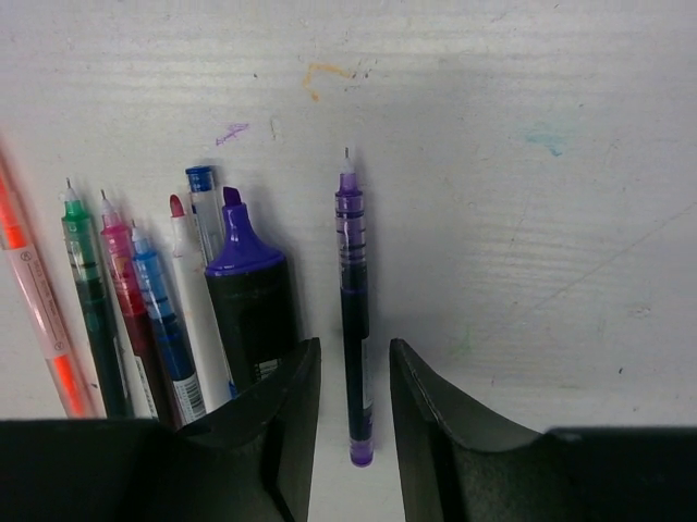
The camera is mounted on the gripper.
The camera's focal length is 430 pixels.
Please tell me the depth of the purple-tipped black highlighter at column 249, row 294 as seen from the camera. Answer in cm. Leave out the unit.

14.2

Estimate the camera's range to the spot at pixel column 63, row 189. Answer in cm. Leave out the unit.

15.9

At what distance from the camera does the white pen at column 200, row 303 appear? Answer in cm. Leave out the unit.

15.7

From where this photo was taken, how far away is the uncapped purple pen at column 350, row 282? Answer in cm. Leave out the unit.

14.5

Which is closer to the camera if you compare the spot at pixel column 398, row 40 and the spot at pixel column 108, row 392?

spot at pixel column 398, row 40

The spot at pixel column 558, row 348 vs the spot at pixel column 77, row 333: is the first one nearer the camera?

yep

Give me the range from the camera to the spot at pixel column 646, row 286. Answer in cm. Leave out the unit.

13.7

